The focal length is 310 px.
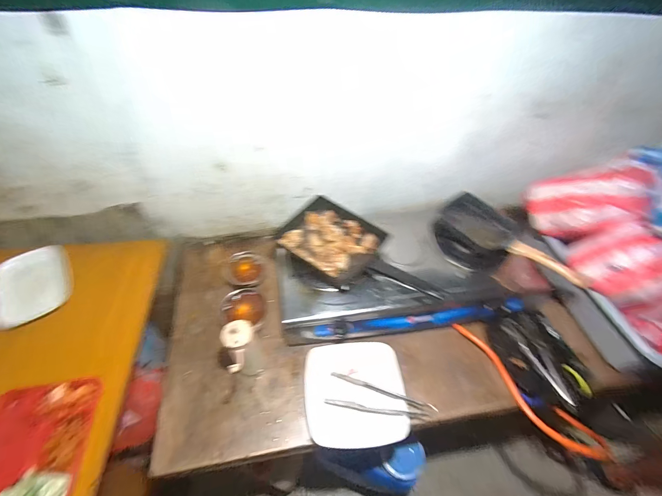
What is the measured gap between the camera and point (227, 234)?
0.984 meters

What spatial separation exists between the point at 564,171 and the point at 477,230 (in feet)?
0.943

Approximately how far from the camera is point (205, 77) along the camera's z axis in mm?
787

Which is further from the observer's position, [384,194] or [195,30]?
[384,194]

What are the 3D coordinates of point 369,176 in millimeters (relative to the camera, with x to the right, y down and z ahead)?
(122, -229, 987)

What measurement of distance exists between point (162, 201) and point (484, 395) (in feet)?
3.233

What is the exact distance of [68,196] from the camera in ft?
2.678

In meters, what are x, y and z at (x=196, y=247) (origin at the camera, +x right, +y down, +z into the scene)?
(-0.440, -0.001, 1.013)

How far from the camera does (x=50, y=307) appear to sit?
771 mm

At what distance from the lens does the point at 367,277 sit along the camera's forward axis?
2.552ft

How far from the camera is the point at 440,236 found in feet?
2.930

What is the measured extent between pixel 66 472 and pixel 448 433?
124.6cm

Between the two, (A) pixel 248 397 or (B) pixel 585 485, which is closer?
(A) pixel 248 397

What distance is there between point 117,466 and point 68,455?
0.635m

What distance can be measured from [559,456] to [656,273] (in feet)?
2.821

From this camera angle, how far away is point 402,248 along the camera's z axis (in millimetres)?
891

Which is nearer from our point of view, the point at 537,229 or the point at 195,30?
the point at 195,30

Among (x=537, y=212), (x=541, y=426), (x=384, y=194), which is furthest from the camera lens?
(x=384, y=194)

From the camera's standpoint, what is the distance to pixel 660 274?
67.0 cm

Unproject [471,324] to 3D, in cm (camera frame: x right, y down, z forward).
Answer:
(36.3, 19.8, 80.3)

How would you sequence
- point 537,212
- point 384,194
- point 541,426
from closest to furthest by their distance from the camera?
1. point 541,426
2. point 537,212
3. point 384,194

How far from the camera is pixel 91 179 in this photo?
792mm

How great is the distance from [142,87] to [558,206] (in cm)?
105.7
